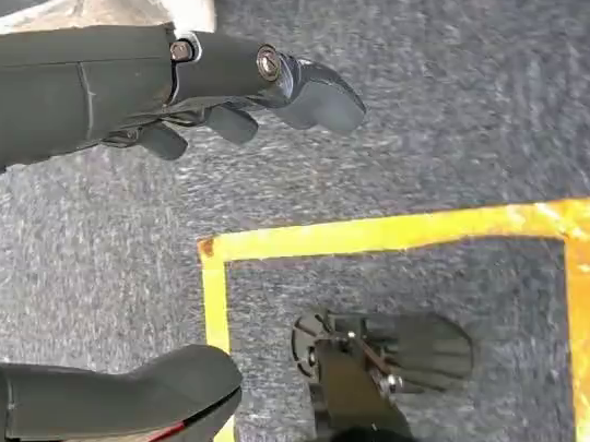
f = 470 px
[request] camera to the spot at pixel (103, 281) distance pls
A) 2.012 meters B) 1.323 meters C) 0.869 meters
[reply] C
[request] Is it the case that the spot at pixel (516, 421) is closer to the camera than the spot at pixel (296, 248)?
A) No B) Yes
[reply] B
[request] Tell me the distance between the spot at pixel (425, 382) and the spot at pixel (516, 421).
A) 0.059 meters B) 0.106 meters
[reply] B
